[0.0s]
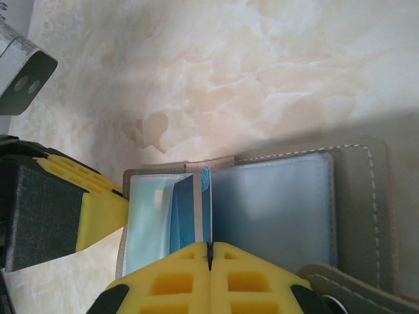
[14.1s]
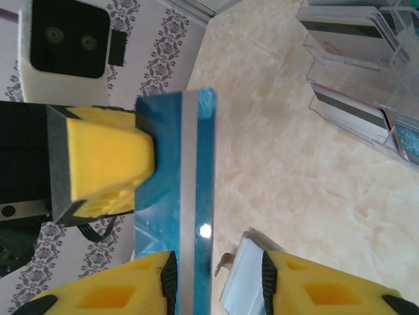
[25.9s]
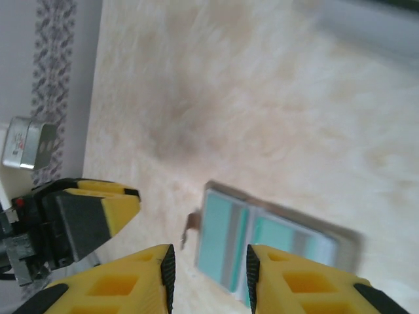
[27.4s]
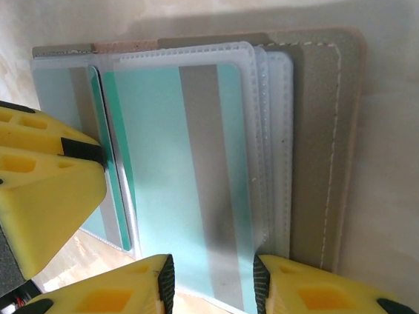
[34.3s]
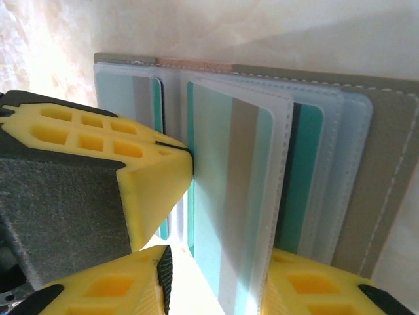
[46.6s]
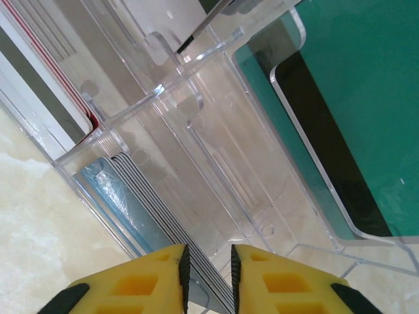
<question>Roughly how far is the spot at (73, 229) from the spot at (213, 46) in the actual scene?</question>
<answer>approx. 132 mm</answer>
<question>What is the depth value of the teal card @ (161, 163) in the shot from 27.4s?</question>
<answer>approx. 103 mm</answer>
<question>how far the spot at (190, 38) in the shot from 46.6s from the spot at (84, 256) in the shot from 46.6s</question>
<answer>approx. 136 mm</answer>
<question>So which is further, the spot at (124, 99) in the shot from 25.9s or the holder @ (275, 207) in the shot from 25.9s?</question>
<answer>the spot at (124, 99) in the shot from 25.9s</answer>
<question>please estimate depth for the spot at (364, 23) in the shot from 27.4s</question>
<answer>approx. 61 mm</answer>
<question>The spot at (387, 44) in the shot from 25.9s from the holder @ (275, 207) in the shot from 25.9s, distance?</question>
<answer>approx. 143 mm</answer>
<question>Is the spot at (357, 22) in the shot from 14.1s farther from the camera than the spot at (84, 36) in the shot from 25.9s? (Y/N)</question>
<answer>N</answer>
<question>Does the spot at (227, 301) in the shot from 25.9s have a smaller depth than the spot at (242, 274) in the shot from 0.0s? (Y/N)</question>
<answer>N</answer>
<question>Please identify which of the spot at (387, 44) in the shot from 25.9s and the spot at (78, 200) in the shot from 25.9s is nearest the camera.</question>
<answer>the spot at (387, 44) in the shot from 25.9s</answer>
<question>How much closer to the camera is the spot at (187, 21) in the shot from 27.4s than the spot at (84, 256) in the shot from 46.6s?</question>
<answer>45 mm</answer>
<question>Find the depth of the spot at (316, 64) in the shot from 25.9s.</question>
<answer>approx. 197 mm</answer>
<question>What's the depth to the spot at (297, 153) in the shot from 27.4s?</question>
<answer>approx. 79 mm</answer>
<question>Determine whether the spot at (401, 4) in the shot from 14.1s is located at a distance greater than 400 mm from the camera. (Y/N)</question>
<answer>N</answer>
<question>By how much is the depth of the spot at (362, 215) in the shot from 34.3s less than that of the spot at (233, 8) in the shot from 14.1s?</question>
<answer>551 mm</answer>
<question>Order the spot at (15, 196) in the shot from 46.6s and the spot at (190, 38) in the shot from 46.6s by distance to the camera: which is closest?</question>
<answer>the spot at (15, 196) in the shot from 46.6s</answer>
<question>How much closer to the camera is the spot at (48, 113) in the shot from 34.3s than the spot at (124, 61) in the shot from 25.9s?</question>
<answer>350 mm</answer>
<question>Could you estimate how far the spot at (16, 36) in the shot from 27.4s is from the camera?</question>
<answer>approx. 167 mm</answer>
